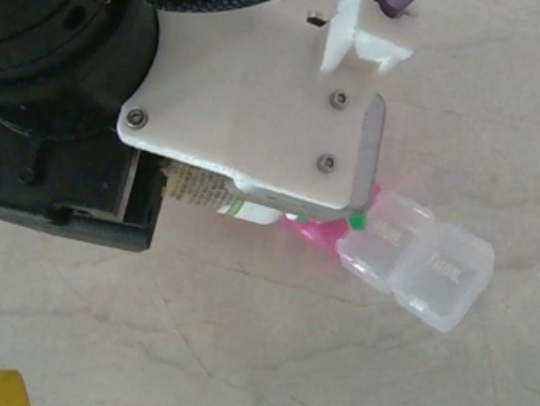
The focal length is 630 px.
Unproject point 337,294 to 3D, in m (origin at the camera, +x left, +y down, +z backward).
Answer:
(-0.030, 0.041, -0.287)

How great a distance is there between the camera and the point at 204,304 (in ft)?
0.977

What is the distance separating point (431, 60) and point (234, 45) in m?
0.209

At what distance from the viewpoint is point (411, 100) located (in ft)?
1.124

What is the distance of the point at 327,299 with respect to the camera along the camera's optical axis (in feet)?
0.941

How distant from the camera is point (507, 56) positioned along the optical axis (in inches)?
13.62

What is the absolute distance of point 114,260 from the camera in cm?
32.2

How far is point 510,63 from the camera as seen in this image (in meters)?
0.342

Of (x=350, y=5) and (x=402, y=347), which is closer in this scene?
(x=350, y=5)

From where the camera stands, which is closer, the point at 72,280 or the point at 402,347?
the point at 402,347

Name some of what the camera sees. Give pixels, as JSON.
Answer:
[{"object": "clear two-cell pill box", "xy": [419, 259]}]

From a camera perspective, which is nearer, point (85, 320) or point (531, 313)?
point (531, 313)

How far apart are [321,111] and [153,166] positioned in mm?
56

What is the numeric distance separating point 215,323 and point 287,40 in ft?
0.501

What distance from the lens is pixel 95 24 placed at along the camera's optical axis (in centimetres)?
14.2

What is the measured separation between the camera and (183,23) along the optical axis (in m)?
0.177

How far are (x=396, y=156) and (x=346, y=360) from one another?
11.0 centimetres

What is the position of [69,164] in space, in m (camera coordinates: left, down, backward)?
(0.058, -0.011, -0.182)
